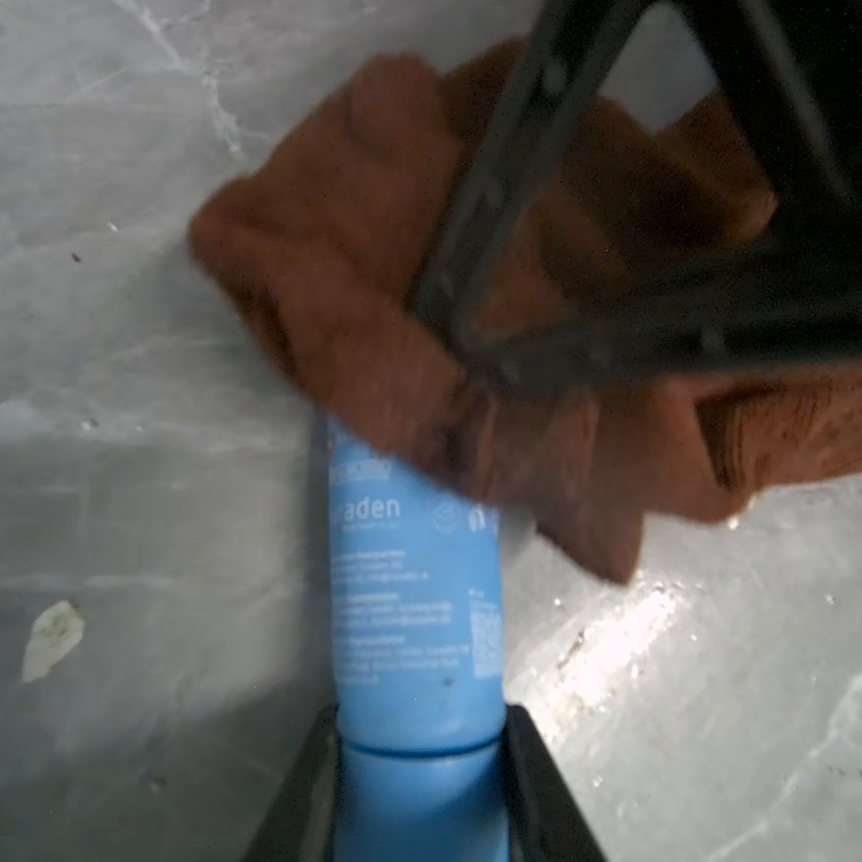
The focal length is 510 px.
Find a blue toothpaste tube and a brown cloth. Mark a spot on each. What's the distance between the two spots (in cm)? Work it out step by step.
Blue toothpaste tube: at (413, 542), depth ≈ 8.6 cm
Brown cloth: at (311, 237), depth ≈ 9.8 cm
Offset across the image ≈ 5.6 cm
Depth offset = 9.8 - 8.6 = 1.2 cm
Straight-line distance = sqrt(offset across the image^2 + depth offset^2) = sqrt(5.6^2 + 1.2^2) = 5.7 cm
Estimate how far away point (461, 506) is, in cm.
9.0
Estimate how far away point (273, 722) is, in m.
0.096
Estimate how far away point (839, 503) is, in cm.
12.8
